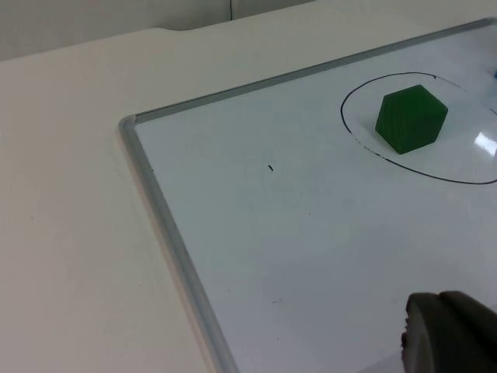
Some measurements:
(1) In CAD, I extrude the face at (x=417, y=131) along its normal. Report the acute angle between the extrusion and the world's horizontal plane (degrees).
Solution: 2 degrees
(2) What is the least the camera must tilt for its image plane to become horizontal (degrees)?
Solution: 43 degrees
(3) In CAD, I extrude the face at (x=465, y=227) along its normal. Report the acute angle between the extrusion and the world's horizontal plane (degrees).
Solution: 90 degrees
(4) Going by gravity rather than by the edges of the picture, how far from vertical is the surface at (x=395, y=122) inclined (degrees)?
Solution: 1 degree
